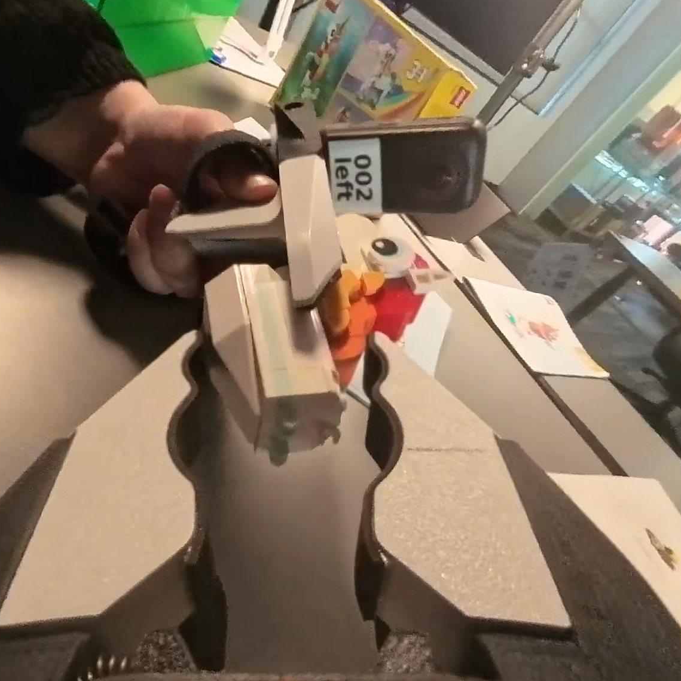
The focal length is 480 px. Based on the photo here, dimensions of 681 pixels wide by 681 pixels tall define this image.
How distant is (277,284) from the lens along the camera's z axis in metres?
0.142

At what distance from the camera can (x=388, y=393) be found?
0.108 meters

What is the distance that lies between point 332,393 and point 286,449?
25 millimetres

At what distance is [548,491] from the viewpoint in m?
0.084

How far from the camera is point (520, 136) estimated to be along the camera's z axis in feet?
16.547

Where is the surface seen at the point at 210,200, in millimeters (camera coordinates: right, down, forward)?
(-54, -54, 193)

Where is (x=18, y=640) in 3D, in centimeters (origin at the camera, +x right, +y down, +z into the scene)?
(-4.1, 3.8, 5.3)

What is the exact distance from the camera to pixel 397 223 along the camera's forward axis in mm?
550

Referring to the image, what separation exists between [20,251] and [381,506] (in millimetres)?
225

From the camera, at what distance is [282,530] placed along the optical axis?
197 millimetres

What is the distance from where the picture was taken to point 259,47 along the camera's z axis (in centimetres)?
72.4

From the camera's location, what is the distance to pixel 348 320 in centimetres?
14.9

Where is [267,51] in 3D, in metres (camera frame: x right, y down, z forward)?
(-0.100, -0.366, 0.645)

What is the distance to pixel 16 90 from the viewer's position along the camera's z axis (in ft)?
0.755
